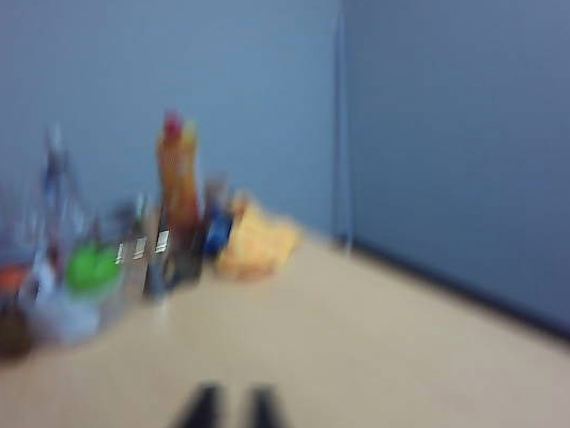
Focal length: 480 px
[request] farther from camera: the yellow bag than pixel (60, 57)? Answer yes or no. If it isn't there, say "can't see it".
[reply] no
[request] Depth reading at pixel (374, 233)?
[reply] 2.59 m
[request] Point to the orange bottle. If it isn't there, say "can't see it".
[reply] (179, 187)
